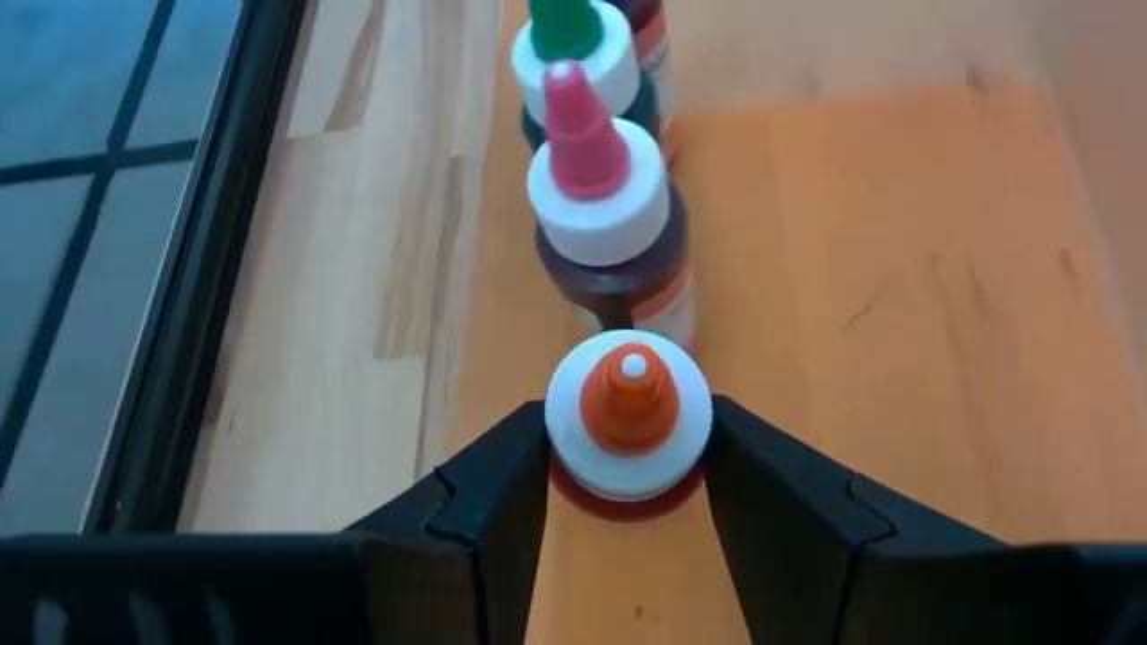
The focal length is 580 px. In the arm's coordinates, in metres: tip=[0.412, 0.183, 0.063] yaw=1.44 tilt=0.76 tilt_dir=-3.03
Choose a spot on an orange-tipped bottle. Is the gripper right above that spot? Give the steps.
Orange-tipped bottle: pixel (626, 416)
Spot straight below the gripper: (631, 429)
Error right in the picture ≈ 0.003 m
Error up in the picture ≈ -0.004 m
Picture right, in the arm's axes = (cos(yaw), sin(yaw)) = (cos(1.44), sin(1.44)) = (0.130, 0.991)
Picture up, in the arm's axes = (-sin(yaw), cos(yaw)) = (-0.991, 0.130)
Move = error right × picture right + error up × picture up = 0.003 × (0.130, 0.991) + (-0.004) × (-0.991, 0.130) = (0.004, 0.002) m
Goal = tip + move = (0.412, 0.183) + (0.004, 0.002) = (0.416, 0.185) m
Length of the move = √(0.004² + 0.002²) = 0.004 m
Lined up (within 0.02 m)? 0.004 < 0.02, so yes
